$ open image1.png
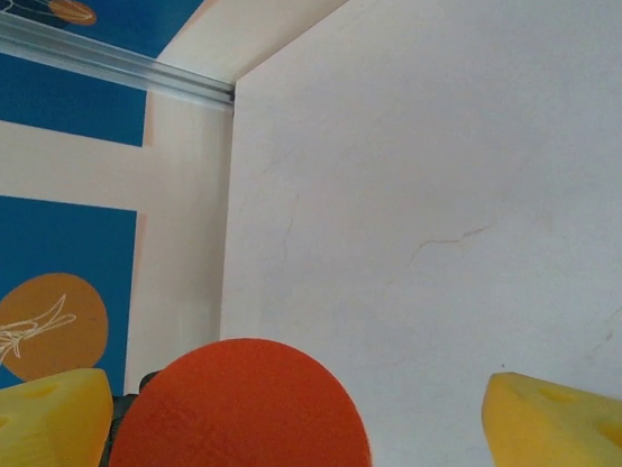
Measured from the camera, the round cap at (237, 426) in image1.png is 8.6 cm away.
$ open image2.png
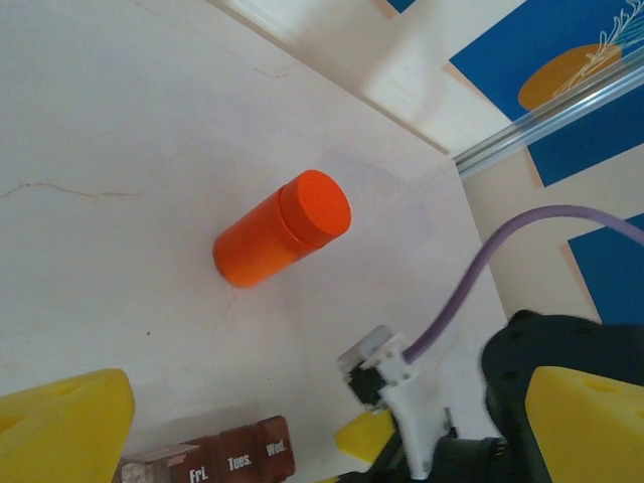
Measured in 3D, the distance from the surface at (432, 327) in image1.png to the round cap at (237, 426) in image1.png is 32.2 cm.
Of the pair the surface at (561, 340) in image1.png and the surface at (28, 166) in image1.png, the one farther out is the surface at (28, 166) in image1.png.
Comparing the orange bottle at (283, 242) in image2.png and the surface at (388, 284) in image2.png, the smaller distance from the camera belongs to the orange bottle at (283, 242) in image2.png.
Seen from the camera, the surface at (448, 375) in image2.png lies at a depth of 49.3 cm.
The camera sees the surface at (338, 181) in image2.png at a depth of 49.3 cm.
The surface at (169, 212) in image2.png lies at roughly 30.8 cm from the camera.
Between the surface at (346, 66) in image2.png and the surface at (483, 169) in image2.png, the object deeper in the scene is the surface at (483, 169) in image2.png.
